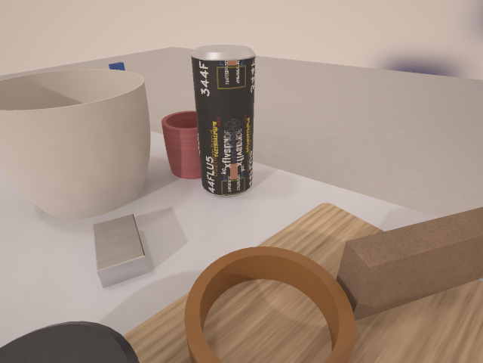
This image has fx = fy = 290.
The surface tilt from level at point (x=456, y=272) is 90°.
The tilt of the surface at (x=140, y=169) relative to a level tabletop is 75°.
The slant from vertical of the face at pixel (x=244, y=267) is 0°.
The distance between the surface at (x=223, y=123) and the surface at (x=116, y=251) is 129 millimeters.
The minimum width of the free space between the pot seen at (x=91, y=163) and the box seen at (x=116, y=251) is 28 millimeters.
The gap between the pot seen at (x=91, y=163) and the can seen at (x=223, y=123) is 44 millimeters.
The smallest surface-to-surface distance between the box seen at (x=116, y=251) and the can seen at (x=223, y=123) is 76 millimeters.
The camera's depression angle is 32°.
